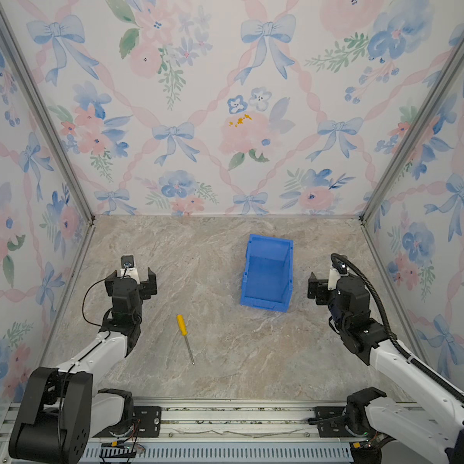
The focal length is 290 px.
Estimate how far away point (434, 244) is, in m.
0.885
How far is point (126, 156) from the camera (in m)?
1.040
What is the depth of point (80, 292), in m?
1.006
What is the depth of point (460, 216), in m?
0.790
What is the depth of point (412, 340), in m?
0.917
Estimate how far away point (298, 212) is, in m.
1.250
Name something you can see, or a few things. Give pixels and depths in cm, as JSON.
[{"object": "blue plastic bin", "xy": [269, 266], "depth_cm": 106.4}]
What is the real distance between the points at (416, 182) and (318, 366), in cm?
68.6
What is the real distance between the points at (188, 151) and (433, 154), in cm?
78.1
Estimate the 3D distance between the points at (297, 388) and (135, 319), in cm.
49.2
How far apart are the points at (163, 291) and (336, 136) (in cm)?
79.6
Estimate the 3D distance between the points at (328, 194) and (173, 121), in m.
0.669
